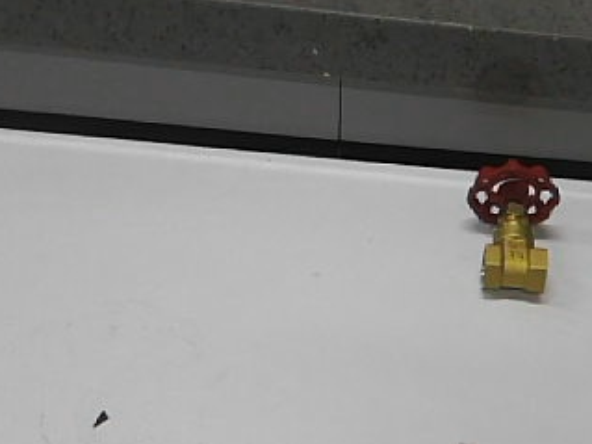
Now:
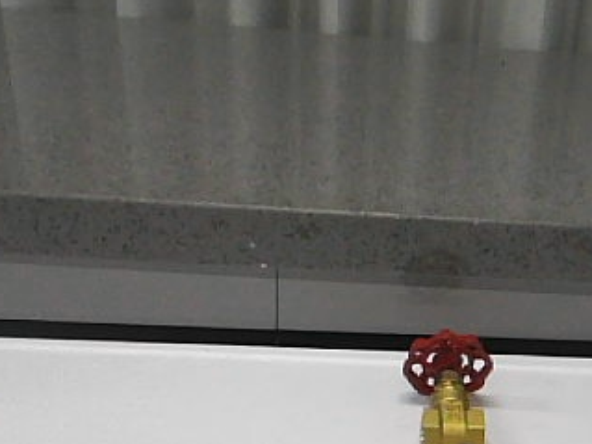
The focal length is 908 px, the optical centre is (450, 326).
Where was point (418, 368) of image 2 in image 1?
[483, 196]
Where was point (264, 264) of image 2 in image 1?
[327, 73]
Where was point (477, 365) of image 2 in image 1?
[544, 196]
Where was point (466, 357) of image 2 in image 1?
[533, 188]
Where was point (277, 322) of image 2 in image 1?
[339, 132]
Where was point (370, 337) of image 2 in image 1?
[435, 153]
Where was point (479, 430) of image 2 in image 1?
[541, 270]
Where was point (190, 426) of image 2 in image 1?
[253, 245]
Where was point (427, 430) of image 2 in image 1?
[489, 266]
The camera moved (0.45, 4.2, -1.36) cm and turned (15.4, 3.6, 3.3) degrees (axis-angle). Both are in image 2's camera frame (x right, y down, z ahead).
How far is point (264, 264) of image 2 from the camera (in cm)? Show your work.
Same point in image 1: (327, 73)
Lens distortion: small
With the camera's turn undone = (327, 73) rotated by (-15.4, -3.6, -3.3) degrees = (266, 331)
Disparity in y = 331 - 264 = 67 px
Pixels from centre = 331 - 326 = 5 px
Depth = (focal length × move down - pixels from centre × move ahead) / disparity = (908 × 4.2 - 5 × (-1.36)) / 67 = (3813.6 - (-6.8)) / 67 = 3820.4 / 67 = 57.0 cm
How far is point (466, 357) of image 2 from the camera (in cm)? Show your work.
Same point in image 1: (533, 188)
Lens distortion: small
With the camera's turn undone = (533, 188) rotated by (-15.4, -3.6, -3.3) degrees = (474, 431)
Disparity in y = 431 - 357 = 74 px
Pixels from centre = 431 - 326 = 105 px
Depth = (focal length × move down - pixels from centre × move ahead) / disparity = (908 × 4.2 - 105 × (-1.36)) / 74 = (3813.6 - (-142.8)) / 74 = 3956.4 / 74 = 53.5 cm
